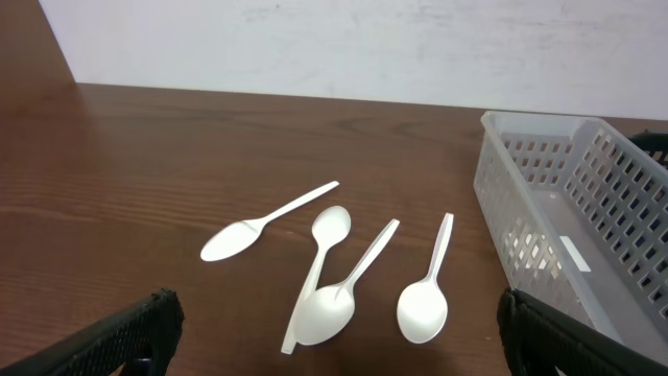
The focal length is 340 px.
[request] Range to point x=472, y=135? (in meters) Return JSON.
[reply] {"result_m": 0.509}
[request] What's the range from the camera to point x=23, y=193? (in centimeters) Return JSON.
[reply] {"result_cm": 37.7}
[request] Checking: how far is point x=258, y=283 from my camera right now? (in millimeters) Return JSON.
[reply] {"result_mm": 291}
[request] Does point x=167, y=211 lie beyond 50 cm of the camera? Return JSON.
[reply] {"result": false}
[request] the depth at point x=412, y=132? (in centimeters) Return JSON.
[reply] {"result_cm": 51.3}
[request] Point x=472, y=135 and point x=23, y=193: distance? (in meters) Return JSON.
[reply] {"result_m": 0.578}
